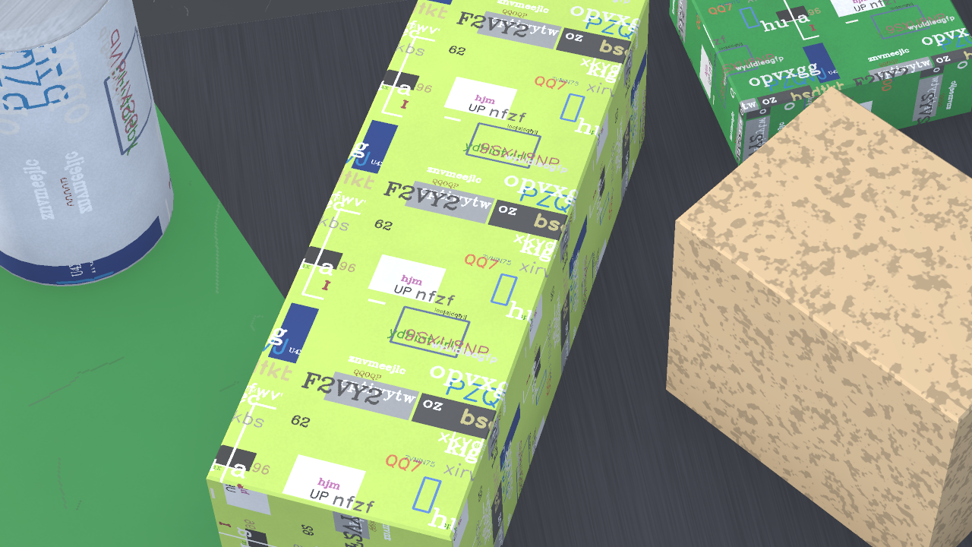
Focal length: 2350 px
Can you estimate how far the surface at (x=959, y=164) is from the surface at (x=73, y=119)? 298 millimeters
Camera-to-surface at (x=959, y=164) range? 795 millimeters
How far from the surface at (x=563, y=336) is the surface at (x=834, y=255)? 106 millimeters
As seen in the photo, which lies farther from the camera: the surface at (x=396, y=14) or the surface at (x=386, y=226)? The surface at (x=396, y=14)
How far does the camera sit from the surface at (x=437, y=64)? 734 millimeters
Estimate how far from the lens the surface at (x=73, y=119) is. 709 millimeters
